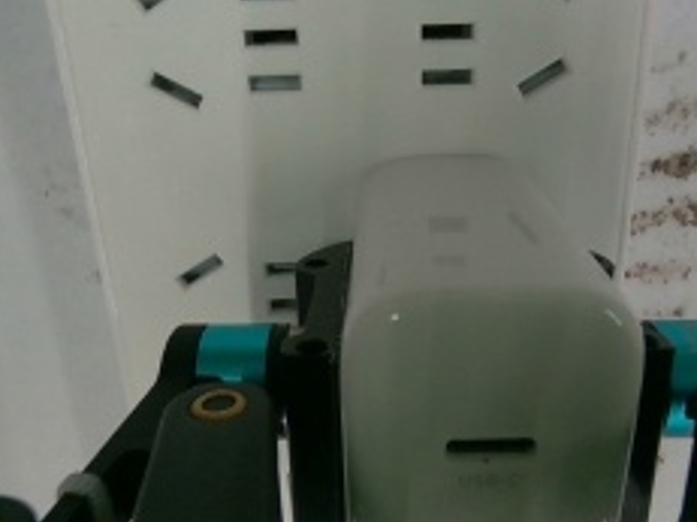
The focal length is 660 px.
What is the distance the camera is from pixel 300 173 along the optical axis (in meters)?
0.101

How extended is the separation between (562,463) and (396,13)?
0.063m

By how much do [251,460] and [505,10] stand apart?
6.9cm

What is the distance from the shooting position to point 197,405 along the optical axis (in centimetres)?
7.2

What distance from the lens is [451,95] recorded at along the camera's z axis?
9.7cm

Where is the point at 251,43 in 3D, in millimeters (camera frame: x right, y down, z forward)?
(-14, -31, 94)

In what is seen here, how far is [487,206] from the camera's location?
0.073 meters

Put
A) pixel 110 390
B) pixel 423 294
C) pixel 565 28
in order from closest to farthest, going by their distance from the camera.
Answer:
pixel 423 294 < pixel 565 28 < pixel 110 390

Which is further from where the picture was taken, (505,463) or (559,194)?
(559,194)

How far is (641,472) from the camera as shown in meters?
0.079

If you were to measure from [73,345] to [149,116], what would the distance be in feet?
0.222

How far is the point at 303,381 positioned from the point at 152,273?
1.63 inches

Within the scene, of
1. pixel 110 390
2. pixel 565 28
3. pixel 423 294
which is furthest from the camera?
pixel 110 390

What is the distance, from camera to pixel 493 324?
6.1 cm

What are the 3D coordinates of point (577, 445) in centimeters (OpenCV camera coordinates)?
(2.4, 1.9, 6.6)

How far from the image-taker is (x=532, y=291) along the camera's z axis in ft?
0.200

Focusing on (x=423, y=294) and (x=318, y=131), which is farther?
(x=318, y=131)

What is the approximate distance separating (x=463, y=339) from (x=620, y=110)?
0.183 feet

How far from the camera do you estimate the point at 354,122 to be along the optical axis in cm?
9.8

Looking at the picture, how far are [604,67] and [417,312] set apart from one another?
0.187 ft

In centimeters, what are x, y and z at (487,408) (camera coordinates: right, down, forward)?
(1.4, 1.5, 6.5)

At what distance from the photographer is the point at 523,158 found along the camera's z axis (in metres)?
0.100
